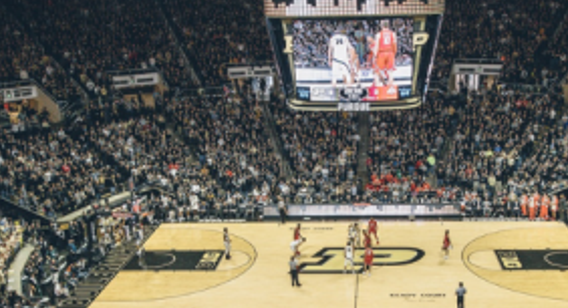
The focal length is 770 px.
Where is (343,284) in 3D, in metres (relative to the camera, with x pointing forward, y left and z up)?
(29.12, -2.29, -5.01)

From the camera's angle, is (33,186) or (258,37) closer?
(33,186)

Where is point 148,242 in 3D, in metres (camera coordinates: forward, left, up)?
(35.15, 6.06, -4.01)

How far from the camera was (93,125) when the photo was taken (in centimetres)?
4226

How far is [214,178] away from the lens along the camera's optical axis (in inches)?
1596

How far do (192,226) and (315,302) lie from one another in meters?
11.3

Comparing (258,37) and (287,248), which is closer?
(287,248)

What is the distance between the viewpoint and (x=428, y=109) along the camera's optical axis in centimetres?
4451

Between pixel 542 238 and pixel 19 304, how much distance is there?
71.7 feet

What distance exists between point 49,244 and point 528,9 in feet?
110

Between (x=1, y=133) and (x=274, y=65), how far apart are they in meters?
17.7

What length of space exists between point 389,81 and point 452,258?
12434mm

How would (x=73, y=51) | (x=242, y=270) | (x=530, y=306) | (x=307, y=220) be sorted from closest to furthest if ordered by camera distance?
(x=530, y=306) < (x=242, y=270) < (x=307, y=220) < (x=73, y=51)

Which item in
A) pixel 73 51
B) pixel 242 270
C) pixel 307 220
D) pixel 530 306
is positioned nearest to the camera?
pixel 530 306

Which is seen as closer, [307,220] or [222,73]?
[307,220]

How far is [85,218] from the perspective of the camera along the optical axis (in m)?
34.6

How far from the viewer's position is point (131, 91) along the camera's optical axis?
4957 cm

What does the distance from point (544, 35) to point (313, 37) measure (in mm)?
17066

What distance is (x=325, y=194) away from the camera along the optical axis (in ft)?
128

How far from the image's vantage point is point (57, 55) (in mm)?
47726

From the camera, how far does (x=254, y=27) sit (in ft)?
169

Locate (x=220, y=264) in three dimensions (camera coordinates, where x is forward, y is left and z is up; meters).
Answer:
(31.92, 2.58, -4.58)

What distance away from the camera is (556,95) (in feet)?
143
